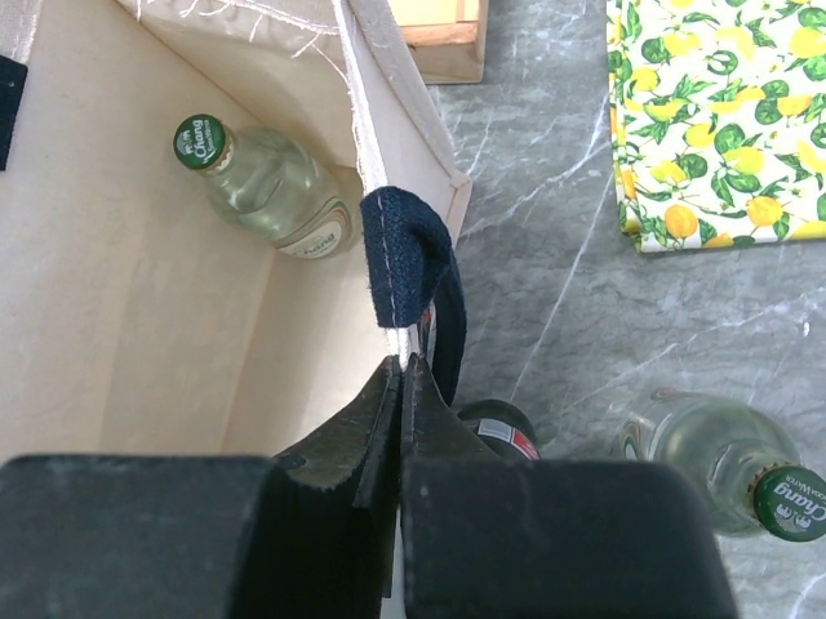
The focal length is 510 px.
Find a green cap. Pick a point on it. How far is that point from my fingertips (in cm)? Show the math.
Where the fingertips would meet: at (404, 369), depth ≈ 14.9 cm
Green cap: at (790, 495), depth ≈ 18.1 cm
Forward = object depth − fingertip depth = 18.1 − 14.9 = 3.2 cm
Right of the fingertips ≈ 13.8 cm
Down from the fingertips ≈ 5.0 cm
Straight-line distance = √(forward² + right² + down²) = √(3.2² + 13.8² + 5.0²) = 15.0 cm
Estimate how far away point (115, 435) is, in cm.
27.3
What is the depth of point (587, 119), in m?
0.374
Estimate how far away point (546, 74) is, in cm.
38.2
